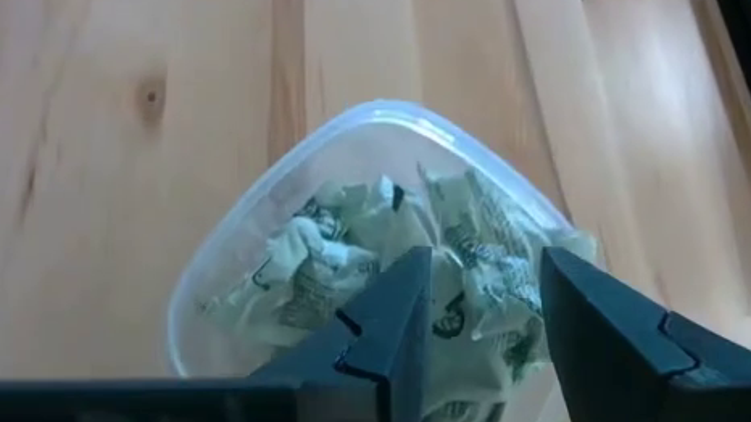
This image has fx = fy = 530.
Input: alignment move for the pale green-and-white packet? Reply in plain English.
Output: Shift it 3.0 centimetres left and 0.7 centimetres up.
Input: How far is the pale green-and-white packet beyond where the jaws currently end, along the gripper axis? Reply in plain English.
Output: Roughly 1.1 centimetres ahead of the tips.
